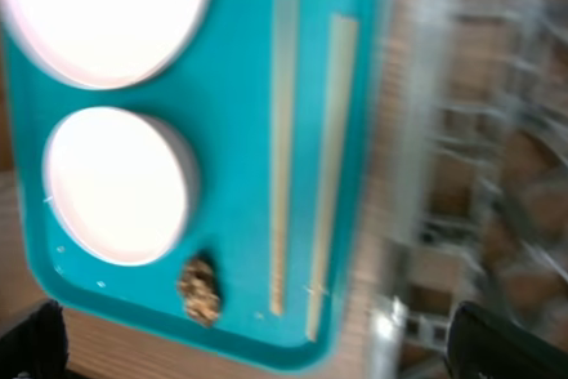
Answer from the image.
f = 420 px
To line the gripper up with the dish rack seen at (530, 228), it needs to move seventeen centimetres right.
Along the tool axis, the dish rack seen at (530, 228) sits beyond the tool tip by fourteen centimetres.
